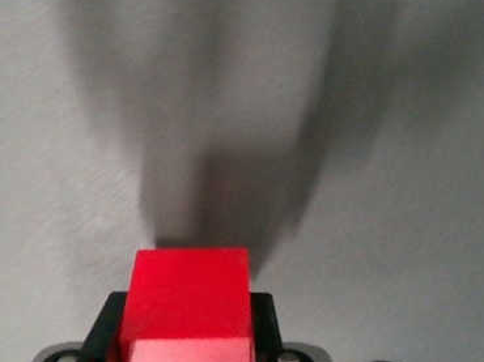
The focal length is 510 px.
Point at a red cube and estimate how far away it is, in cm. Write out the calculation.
Pixel: (187, 319)
Edge pixels: (120, 334), (251, 330)
Span in the image = √((251 - 120)² + (334 - 330)²) = 131 px
Actual span ≈ 3.4 cm
Distance = focal length × actual span / span in the image = 510 × 3.4 / 131 = 13.2 cm
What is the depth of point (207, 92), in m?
0.144
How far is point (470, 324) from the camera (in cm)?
19.1
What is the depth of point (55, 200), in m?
0.164
